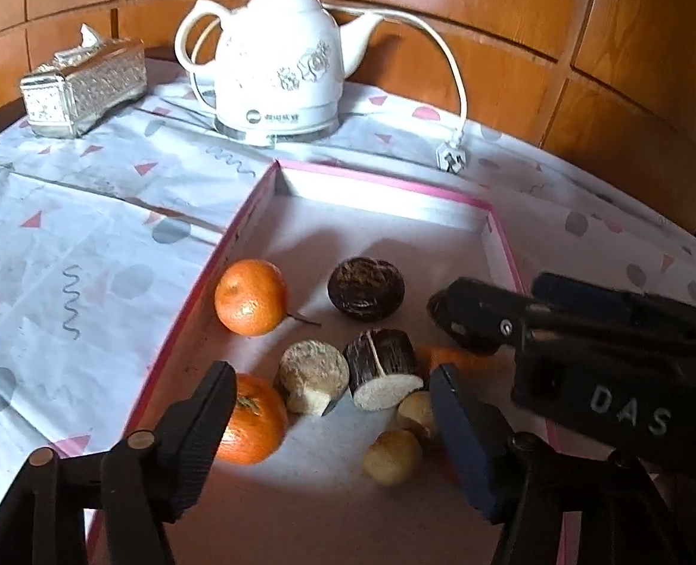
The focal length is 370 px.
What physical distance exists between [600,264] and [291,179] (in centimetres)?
32.8

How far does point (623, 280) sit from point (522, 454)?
0.37 meters

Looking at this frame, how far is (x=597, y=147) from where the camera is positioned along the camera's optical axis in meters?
0.42

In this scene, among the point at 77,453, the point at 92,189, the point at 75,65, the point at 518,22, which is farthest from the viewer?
the point at 518,22

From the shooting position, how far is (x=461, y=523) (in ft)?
0.46

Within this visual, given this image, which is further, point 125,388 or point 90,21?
point 90,21

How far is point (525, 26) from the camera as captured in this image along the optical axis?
0.35 meters

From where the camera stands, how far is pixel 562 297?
161 mm

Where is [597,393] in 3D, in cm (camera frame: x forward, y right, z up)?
(6.7, 5.8, -2.6)

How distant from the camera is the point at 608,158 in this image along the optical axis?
426 mm

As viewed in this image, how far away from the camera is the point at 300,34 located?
0.983 ft

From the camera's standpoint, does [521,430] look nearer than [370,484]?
No

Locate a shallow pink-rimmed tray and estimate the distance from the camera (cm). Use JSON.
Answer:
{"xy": [383, 180], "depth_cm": 28.8}

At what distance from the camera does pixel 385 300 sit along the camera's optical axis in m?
0.21

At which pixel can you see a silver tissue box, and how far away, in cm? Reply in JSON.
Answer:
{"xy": [85, 87], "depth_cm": 32.5}

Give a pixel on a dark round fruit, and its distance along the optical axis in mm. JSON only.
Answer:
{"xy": [366, 287], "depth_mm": 205}

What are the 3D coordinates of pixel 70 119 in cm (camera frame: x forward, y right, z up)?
(32.8, -34.8, 20.3)

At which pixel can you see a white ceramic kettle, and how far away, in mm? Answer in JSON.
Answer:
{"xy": [282, 64], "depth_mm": 311}

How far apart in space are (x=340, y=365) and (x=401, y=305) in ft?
0.26

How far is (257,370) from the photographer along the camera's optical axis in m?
0.18

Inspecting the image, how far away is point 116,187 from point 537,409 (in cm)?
34.9
